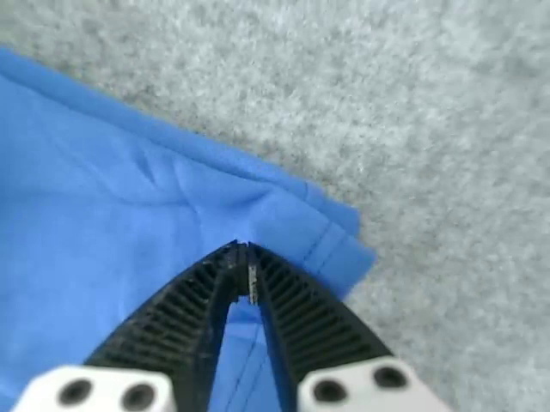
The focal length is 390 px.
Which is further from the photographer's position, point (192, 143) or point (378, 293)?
point (378, 293)

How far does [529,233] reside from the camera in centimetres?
14.9

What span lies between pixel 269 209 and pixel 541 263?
0.11 meters

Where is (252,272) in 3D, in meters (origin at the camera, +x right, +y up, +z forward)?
(-0.005, -0.022, 0.117)

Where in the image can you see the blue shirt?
[103,215]

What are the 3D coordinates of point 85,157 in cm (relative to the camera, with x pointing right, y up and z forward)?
(-5.8, 1.4, 12.3)

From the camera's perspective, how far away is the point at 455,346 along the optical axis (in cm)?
16.4

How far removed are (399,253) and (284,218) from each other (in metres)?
0.05

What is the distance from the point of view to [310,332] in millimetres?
91

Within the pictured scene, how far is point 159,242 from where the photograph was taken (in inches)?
5.15

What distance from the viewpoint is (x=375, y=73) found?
0.13 m

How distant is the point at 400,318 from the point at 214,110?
0.357 feet

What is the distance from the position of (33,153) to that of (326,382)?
11.0 cm

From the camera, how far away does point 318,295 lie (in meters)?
0.10

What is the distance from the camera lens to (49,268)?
0.436 ft

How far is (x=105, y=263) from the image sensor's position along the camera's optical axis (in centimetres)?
13.2
